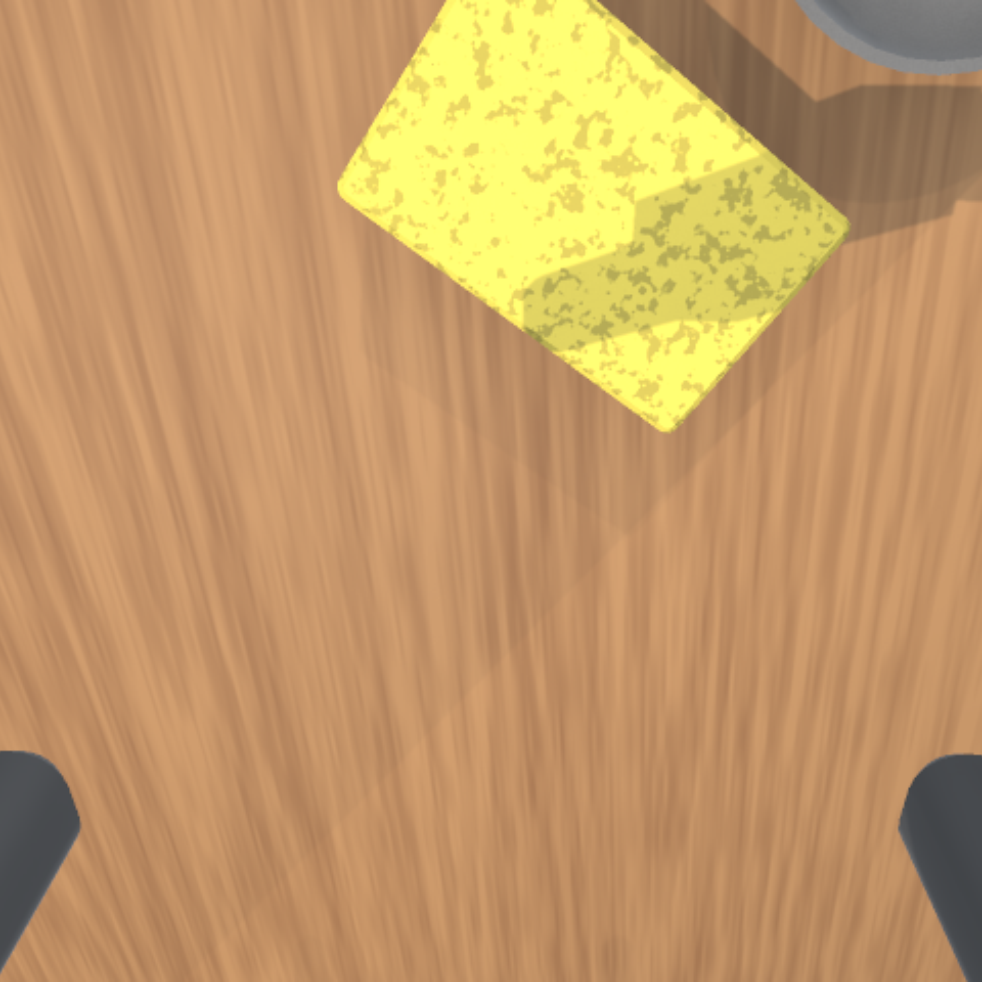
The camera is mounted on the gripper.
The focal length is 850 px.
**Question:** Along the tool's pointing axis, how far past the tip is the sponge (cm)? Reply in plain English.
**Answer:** Looks like 13.5 cm.

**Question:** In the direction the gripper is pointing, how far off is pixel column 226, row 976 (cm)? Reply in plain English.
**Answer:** 16.6 cm ahead.

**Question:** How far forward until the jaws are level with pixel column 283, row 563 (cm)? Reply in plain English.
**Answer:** Roughly 17.3 cm ahead of the tips.

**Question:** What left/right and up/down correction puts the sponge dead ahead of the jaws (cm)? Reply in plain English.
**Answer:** Roughly 1.9 cm right and 5.0 cm up.

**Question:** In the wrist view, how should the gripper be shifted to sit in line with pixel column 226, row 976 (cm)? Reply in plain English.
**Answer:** Just 13.9 cm left and 30.6 cm down.

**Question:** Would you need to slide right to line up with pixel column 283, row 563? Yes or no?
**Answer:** No

